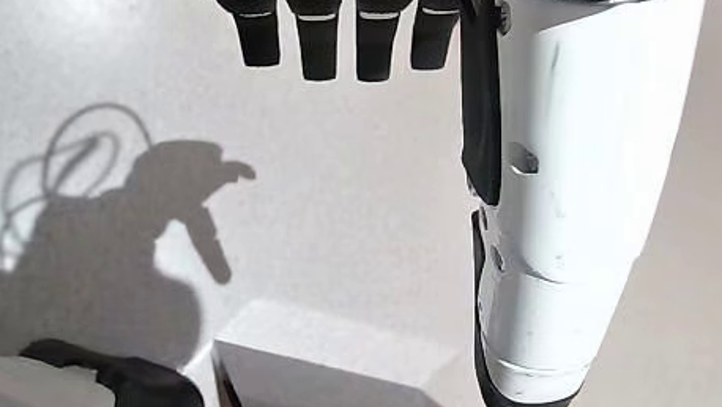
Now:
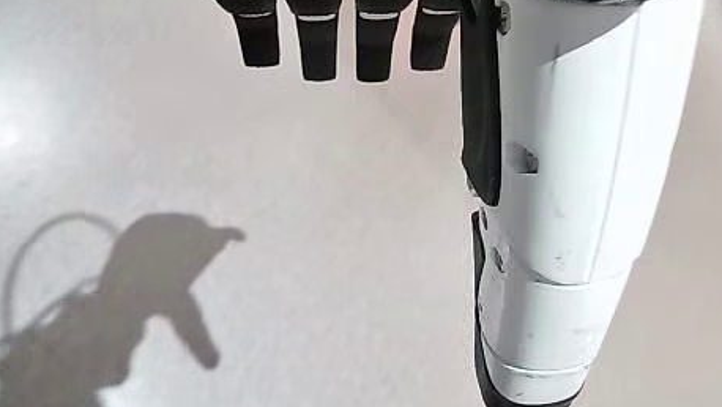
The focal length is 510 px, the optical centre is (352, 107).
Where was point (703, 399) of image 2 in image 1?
[677, 367]
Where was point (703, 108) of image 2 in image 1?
out of view
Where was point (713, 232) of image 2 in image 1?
out of view
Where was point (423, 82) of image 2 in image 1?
hidden
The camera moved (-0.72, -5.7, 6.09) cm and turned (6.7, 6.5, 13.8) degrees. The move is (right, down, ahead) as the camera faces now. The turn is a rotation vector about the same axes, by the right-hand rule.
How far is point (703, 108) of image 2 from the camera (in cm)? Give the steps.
Same point in image 1: out of view, so can't triangulate
Depth: about 112.9 cm
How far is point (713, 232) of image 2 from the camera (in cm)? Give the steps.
Same point in image 1: out of view, so can't triangulate
Depth: about 95.1 cm
